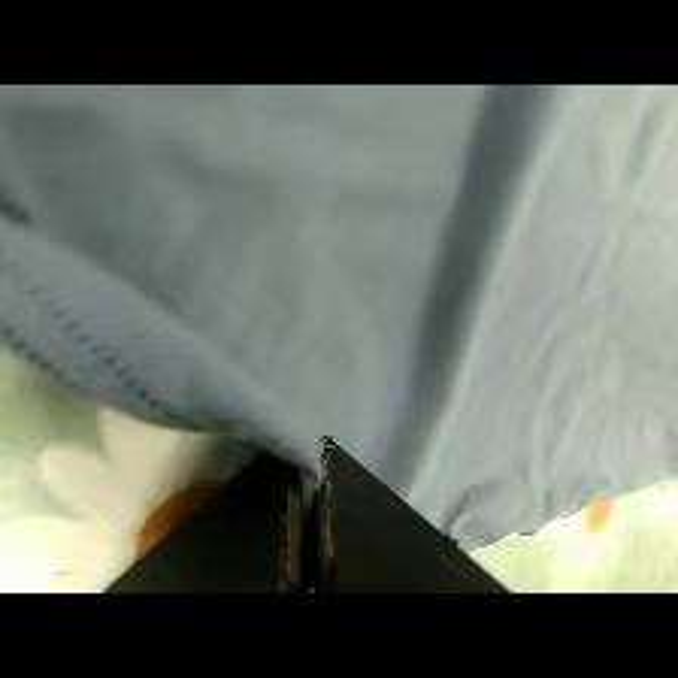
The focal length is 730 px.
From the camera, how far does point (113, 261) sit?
0.584ft

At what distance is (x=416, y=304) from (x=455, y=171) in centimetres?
4.8

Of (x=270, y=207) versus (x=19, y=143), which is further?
(x=270, y=207)

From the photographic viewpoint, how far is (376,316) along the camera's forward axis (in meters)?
0.250

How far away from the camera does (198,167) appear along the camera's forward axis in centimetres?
18.4

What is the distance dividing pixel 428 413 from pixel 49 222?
0.165 metres

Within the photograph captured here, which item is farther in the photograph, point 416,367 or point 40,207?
point 416,367

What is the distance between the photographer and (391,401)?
0.876 feet

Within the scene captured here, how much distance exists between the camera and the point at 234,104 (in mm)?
185

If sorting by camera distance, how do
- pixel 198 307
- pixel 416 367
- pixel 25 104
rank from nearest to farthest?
1. pixel 25 104
2. pixel 198 307
3. pixel 416 367

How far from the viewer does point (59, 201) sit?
0.164 m

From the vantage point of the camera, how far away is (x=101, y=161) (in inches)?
6.57

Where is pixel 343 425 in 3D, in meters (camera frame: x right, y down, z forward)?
(0.010, 0.026, 0.254)

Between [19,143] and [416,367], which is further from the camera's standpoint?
[416,367]

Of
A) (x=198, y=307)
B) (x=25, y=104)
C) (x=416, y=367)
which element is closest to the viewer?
(x=25, y=104)

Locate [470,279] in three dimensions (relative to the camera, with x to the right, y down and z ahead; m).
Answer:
(0.058, -0.027, 0.272)

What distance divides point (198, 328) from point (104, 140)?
0.185 ft

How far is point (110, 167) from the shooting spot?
16.9 cm

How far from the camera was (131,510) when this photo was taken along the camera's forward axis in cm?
20.5

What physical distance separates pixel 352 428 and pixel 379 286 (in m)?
0.051

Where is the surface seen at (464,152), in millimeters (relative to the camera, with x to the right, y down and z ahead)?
(52, -69, 252)

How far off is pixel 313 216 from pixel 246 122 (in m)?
0.038

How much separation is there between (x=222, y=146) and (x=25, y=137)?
0.164 ft
